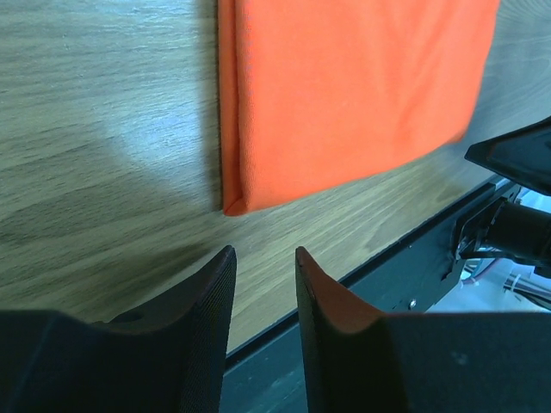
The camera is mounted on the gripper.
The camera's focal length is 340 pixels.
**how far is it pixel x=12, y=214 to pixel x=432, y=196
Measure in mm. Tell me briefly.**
Approximately 301 millimeters.

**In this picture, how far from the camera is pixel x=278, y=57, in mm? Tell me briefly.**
I'd estimate 128 millimeters.

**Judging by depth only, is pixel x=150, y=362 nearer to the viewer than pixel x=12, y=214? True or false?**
True.

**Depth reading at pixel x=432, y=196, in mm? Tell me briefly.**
About 305 millimeters.

